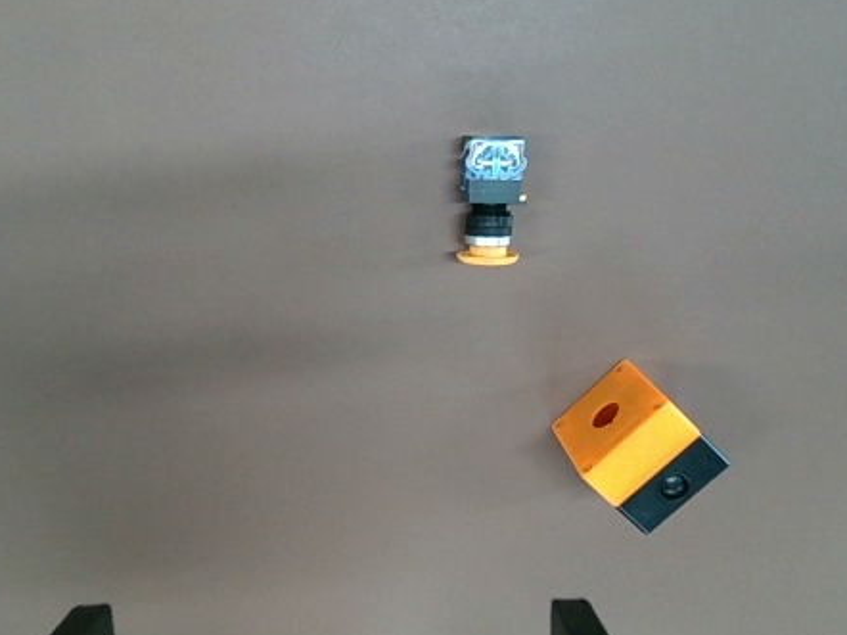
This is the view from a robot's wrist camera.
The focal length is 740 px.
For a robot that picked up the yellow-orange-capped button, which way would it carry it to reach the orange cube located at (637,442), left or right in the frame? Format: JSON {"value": "right"}
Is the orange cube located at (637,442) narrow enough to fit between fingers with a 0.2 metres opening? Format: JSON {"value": true}
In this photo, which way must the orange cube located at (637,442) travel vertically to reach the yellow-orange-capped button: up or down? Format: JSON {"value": "up"}
